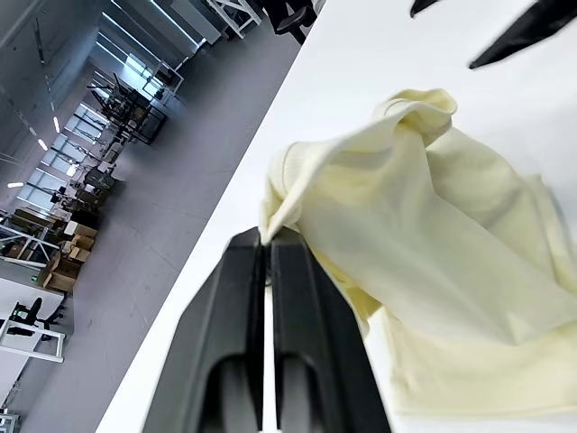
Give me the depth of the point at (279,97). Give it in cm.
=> It's 76.9 cm away.
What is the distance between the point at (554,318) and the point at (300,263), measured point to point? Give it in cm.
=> It comes to 18.3 cm.
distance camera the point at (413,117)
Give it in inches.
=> Its depth is about 5.7 in.
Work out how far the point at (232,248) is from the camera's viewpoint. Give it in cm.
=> Close to 7.5 cm.
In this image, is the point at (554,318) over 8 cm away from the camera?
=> Yes
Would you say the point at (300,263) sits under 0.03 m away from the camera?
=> No
